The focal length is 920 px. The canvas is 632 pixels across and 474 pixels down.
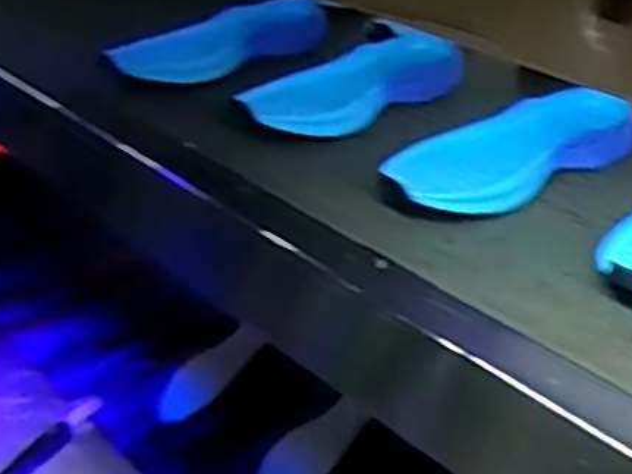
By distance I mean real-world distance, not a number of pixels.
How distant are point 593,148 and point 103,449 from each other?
66.2cm

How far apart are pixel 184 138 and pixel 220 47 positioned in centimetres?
12.1

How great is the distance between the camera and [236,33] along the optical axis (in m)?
0.901

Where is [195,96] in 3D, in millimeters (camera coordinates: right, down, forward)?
(-120, -143, 943)

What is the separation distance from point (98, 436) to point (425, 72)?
0.565 metres

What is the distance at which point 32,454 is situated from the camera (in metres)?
1.056

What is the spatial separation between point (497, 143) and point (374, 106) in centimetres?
16.8

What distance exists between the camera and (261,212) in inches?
40.02

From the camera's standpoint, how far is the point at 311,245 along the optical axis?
40.84 inches

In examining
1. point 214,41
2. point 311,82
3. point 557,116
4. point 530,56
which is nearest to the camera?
point 530,56

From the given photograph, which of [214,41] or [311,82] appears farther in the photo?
[214,41]

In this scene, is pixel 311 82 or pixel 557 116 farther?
pixel 311 82

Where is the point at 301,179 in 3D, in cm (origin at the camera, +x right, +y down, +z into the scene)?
(-1.4, -6.1, 97.0)

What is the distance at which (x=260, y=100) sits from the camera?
0.789 metres

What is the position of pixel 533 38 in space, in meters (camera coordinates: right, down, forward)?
(0.068, -0.063, 0.283)

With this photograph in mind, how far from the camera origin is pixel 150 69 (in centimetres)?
87.3

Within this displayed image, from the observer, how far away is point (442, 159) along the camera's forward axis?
2.255 feet

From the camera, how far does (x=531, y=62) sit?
28.6 cm

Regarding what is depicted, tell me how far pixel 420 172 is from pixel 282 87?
178 millimetres

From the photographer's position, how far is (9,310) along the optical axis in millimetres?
1635

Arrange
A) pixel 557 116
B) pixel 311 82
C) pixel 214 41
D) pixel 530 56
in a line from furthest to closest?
pixel 214 41 > pixel 311 82 > pixel 557 116 > pixel 530 56

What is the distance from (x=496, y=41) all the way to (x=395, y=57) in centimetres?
54.0
